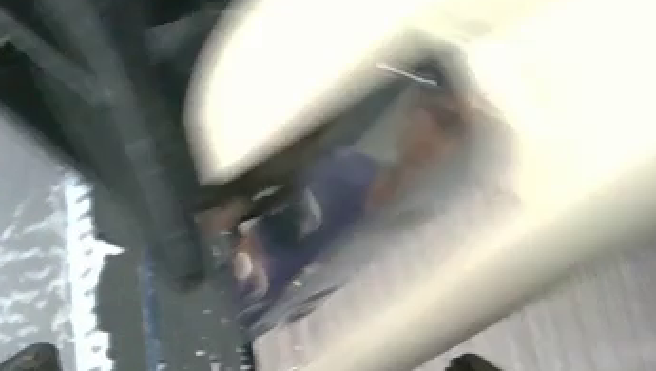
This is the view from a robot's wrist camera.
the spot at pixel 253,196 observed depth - 14.4 centimeters.
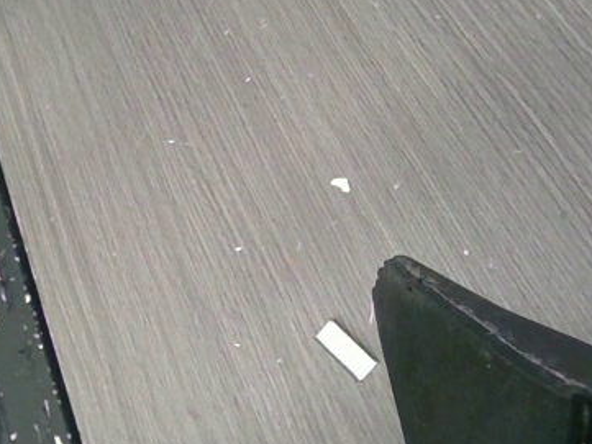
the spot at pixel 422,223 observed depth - 34.7 centimeters.
